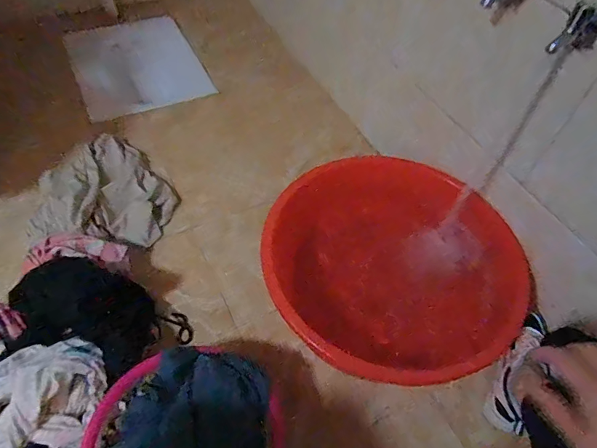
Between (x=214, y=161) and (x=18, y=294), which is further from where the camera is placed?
(x=214, y=161)

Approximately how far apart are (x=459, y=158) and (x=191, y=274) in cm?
68.4

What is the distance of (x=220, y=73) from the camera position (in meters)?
1.527

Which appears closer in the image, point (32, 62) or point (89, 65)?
point (32, 62)

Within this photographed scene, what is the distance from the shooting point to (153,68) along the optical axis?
63.39 inches

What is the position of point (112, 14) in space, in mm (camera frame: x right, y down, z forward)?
(-725, -814, 1600)

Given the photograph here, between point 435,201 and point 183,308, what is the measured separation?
0.621 m

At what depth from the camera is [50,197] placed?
1005 mm

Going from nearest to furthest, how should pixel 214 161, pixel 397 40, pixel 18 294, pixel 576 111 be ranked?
1. pixel 576 111
2. pixel 18 294
3. pixel 397 40
4. pixel 214 161

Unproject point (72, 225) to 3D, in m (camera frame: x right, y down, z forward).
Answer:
(-0.524, 0.004, 0.952)

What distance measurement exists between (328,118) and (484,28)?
0.583m

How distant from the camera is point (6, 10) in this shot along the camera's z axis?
3.827 ft

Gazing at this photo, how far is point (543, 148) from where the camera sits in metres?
0.788

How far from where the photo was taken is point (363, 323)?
84.9cm

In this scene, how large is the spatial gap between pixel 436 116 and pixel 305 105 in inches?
18.93

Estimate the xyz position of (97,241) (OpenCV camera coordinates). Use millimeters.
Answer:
(-442, 39, 901)

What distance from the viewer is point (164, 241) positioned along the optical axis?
1.005 m

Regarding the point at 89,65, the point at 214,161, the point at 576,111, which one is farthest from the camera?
the point at 89,65

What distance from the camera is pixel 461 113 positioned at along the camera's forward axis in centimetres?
92.9

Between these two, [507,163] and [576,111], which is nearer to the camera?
[576,111]

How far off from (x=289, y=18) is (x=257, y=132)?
0.499m

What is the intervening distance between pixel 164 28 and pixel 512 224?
4.731 feet

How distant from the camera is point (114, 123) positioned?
119.5 centimetres
